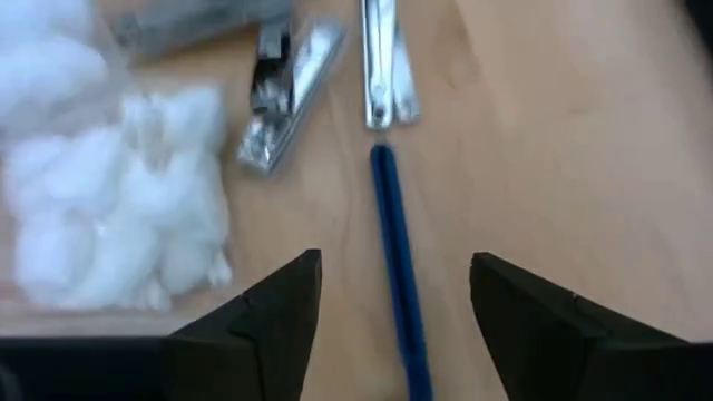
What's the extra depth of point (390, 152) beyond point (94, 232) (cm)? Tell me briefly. The camera's distance to point (390, 152) is greater than its distance to point (94, 232) by 3.7 centimeters.
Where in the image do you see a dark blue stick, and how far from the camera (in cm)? (397, 262), 14.2 centimeters
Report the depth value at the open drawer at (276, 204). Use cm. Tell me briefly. I can't tell, because I don't see any open drawer.
